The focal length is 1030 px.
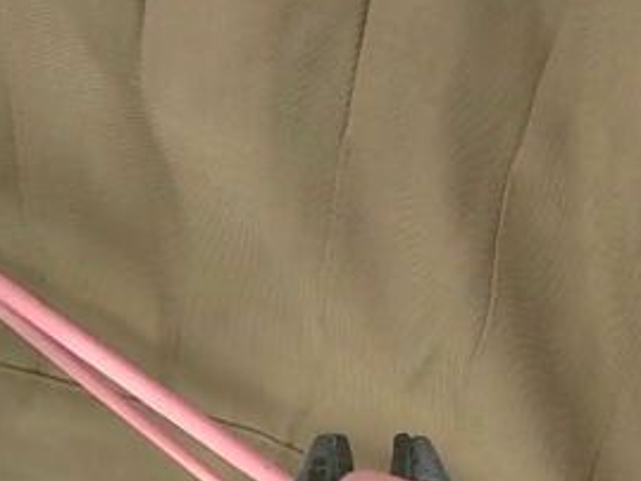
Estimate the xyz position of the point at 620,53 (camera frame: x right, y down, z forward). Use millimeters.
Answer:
(74, -45, 252)

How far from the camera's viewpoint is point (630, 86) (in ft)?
0.83

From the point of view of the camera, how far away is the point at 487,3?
0.25m

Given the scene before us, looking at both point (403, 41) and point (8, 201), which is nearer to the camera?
point (403, 41)

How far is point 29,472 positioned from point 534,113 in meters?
0.17

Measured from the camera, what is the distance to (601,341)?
0.845 ft

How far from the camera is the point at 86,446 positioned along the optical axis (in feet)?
0.96

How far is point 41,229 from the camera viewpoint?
0.935 feet

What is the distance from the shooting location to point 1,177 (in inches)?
11.10

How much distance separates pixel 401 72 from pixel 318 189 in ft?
0.11

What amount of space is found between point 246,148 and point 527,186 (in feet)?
0.23

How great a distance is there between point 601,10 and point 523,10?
1.9 centimetres

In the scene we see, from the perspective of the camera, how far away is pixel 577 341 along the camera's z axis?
0.26 meters

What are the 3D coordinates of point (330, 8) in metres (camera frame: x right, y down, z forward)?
(0.003, -0.054, 0.246)

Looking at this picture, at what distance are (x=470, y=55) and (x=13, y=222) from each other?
0.427ft

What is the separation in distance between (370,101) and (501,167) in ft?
0.12

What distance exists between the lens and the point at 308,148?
9.96 inches

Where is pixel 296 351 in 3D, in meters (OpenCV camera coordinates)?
(-0.006, 0.030, 0.273)

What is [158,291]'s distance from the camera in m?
0.28

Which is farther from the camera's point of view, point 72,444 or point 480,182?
point 72,444
